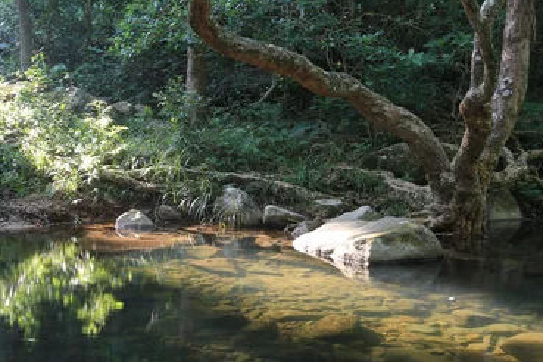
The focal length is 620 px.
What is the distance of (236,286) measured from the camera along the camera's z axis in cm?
521

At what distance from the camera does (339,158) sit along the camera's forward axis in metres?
9.92

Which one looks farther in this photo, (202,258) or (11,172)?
(11,172)

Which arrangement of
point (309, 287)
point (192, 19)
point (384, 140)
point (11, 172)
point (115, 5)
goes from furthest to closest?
point (115, 5) → point (384, 140) → point (11, 172) → point (192, 19) → point (309, 287)

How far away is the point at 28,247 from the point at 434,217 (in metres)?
4.69

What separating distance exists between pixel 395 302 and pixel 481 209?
323cm

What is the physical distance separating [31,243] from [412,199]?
192 inches

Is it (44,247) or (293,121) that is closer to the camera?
(44,247)

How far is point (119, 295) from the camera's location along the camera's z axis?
16.2 feet

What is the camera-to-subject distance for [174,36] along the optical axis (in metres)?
9.35

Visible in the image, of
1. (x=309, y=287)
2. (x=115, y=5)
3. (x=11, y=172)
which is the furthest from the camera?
(x=115, y=5)

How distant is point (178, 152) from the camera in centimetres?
911

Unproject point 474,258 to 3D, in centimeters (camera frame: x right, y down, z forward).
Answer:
(216, 82, 659)

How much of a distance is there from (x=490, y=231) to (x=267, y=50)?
4171 millimetres

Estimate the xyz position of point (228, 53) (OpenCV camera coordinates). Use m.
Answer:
(-0.46, -1.37, 6.65)

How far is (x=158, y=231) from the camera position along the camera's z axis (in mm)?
7962

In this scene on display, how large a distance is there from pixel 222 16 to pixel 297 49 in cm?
175

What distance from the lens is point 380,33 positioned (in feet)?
30.4

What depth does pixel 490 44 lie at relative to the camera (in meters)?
6.25

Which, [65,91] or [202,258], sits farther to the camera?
[65,91]

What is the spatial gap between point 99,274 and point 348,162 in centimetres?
508

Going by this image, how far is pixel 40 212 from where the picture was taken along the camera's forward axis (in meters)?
8.24

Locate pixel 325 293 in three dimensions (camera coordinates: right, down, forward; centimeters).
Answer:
(44, 90, 502)
